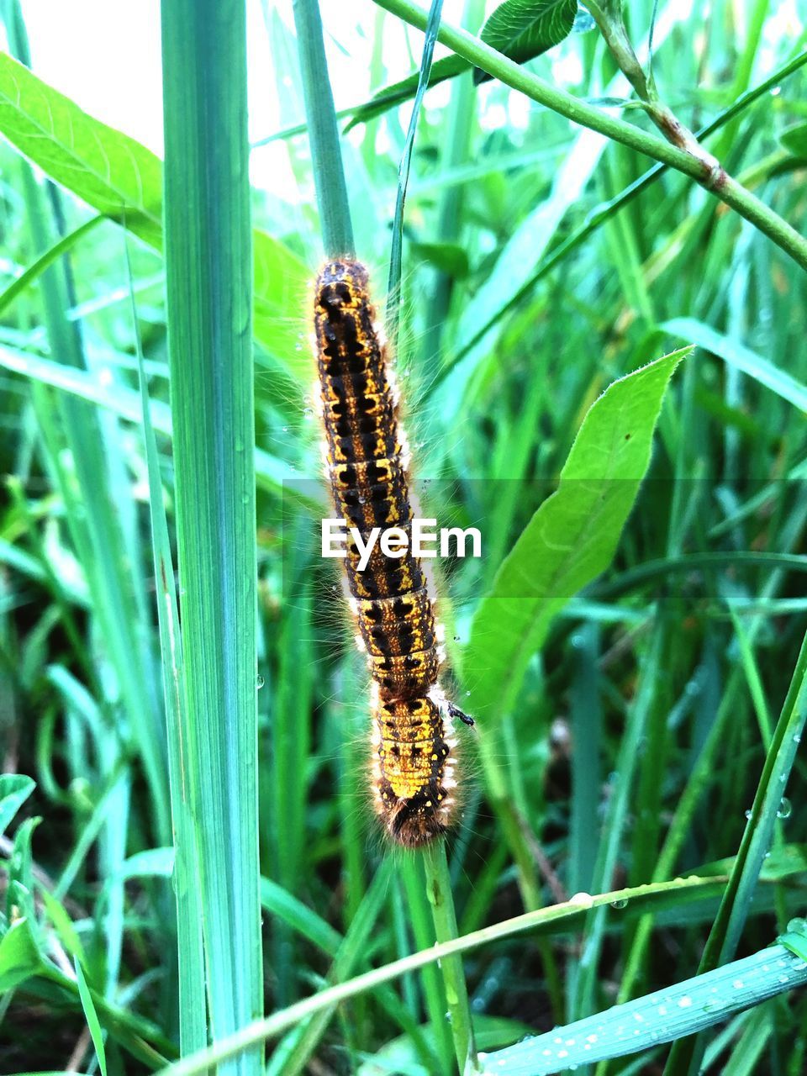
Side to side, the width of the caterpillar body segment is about 0.7 cm.
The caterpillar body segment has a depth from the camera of 11.4 cm.
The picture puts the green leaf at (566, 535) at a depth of 11.8 cm.
